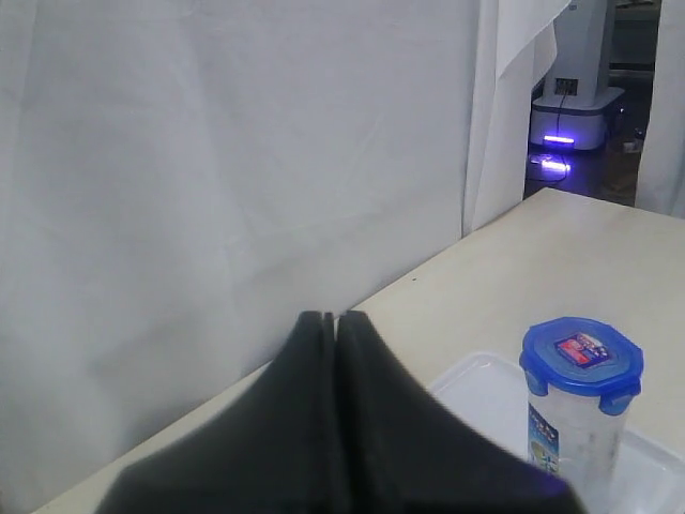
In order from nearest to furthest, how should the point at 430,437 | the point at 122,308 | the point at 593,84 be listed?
the point at 430,437
the point at 122,308
the point at 593,84

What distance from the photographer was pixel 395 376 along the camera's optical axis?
0.087m

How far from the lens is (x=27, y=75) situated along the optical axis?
0.423m

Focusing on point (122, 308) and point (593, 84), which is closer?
point (122, 308)

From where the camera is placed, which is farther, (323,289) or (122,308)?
(323,289)

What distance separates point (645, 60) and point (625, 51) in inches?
4.56

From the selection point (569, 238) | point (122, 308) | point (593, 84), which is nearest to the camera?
point (122, 308)

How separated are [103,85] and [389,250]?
1.570 feet

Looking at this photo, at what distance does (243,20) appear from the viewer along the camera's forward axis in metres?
0.530

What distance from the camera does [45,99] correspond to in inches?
17.28

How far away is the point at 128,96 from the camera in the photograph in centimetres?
48.3

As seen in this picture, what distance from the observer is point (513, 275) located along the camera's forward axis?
831mm

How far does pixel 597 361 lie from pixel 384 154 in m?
0.422

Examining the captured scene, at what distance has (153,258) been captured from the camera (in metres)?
0.559

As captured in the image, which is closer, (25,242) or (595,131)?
(25,242)

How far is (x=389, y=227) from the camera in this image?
80.0cm

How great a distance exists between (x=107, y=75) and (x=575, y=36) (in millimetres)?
2752

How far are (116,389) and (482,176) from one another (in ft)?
2.100

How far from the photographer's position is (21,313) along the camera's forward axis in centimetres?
49.1

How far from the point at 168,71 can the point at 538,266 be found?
0.626 m

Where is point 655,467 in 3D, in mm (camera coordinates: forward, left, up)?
(507, -300, -224)

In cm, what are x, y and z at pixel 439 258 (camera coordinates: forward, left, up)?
(90.2, -16.9, -4.5)

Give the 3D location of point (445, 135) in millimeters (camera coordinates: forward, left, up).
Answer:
(820, -163, 150)
